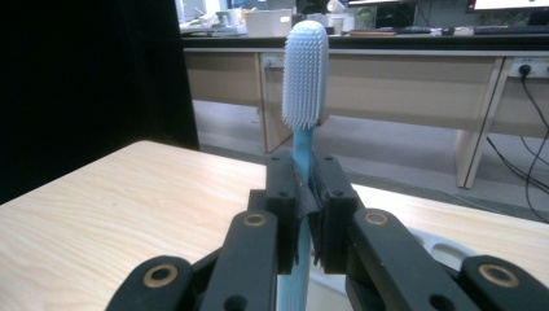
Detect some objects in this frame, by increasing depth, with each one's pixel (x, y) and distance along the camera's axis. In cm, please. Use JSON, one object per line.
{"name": "office desk", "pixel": [69, 242], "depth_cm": 38.2}
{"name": "black power plug", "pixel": [523, 70], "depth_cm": 109.8}
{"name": "black curtain", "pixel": [82, 82], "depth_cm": 121.2}
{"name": "office desk", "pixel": [462, 84], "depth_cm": 123.9}
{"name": "white power outlet", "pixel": [269, 60], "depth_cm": 163.2}

